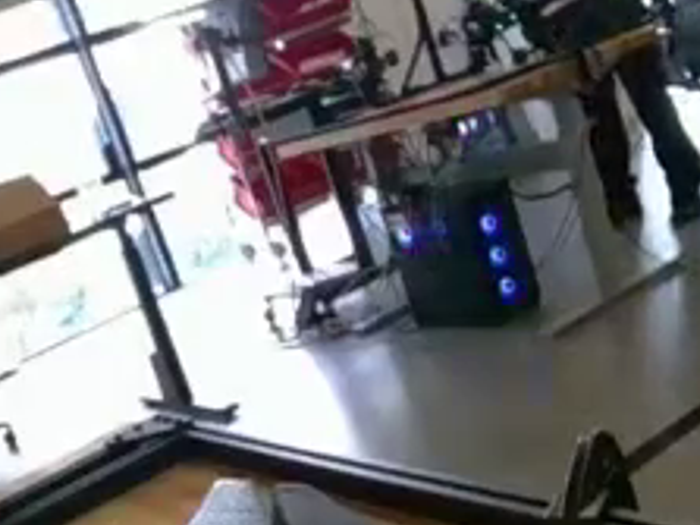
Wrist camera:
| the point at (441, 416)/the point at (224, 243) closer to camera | the point at (441, 416) |
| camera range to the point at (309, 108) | 4.48 m |
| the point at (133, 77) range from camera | 4.70 m |
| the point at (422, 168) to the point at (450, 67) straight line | 0.44 m |
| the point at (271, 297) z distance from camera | 4.84 m |
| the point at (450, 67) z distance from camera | 4.32 m |
